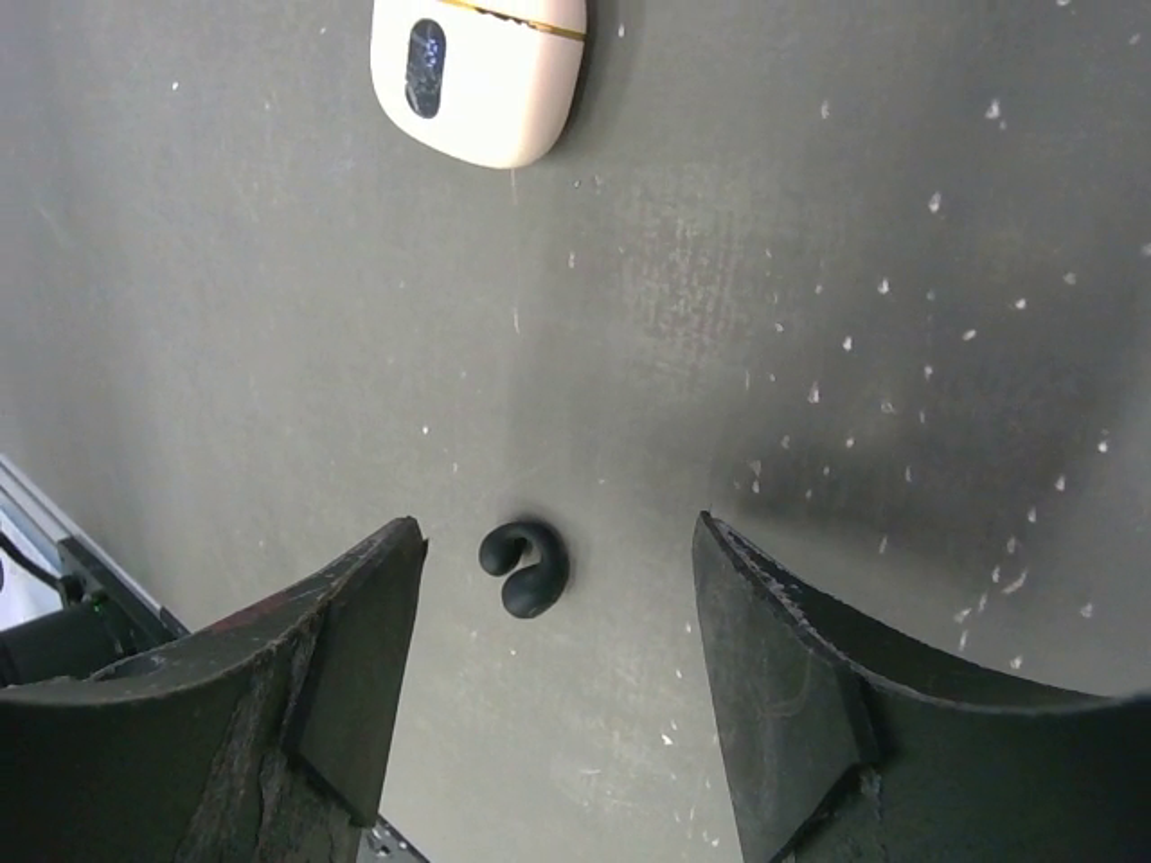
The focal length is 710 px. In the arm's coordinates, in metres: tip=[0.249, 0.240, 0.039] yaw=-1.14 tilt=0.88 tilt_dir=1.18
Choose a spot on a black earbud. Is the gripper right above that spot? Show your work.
Black earbud: pixel (536, 585)
Going straight down, the gripper lands at: (635, 496)
Offset right in the picture ≈ -0.024 m
Offset up in the picture ≈ -0.029 m
Picture right, in the arm's axes = (cos(yaw), sin(yaw)) = (cos(-1.14), sin(-1.14)) = (0.418, -0.909)
Picture up, in the arm's axes = (-sin(yaw), cos(yaw)) = (0.909, 0.418)
Move = offset right * picture right + offset up * picture up = -0.024 * (0.418, -0.909) + (-0.029) * (0.909, 0.418) = (-0.036, 0.010) m
Target = tip + move = (0.249, 0.240) + (-0.036, 0.010) = (0.213, 0.250) m
Distance to move = sqrt((-0.036)^2 + 0.010^2) = 0.037 m
Lined up (within 0.02 m)? 0.037 >= 0.02, so no
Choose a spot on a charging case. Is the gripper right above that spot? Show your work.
Charging case: pixel (477, 76)
Going straight down, the gripper lands at: (635, 496)
Offset right in the picture ≈ -0.022 m
Offset up in the picture ≈ 0.091 m
Picture right, in the arm's axes = (cos(yaw), sin(yaw)) = (cos(-1.14), sin(-1.14)) = (0.418, -0.909)
Picture up, in the arm's axes = (-sin(yaw), cos(yaw)) = (0.909, 0.418)
Move = offset right * picture right + offset up * picture up = -0.022 * (0.418, -0.909) + 0.091 * (0.909, 0.418) = (0.074, 0.058) m
Target = tip + move = (0.249, 0.240) + (0.074, 0.058) = (0.323, 0.298) m
Distance to move = sqrt(0.074^2 + 0.058^2) = 0.094 m
Lined up (within 0.02 m)? 0.094 >= 0.02, so no
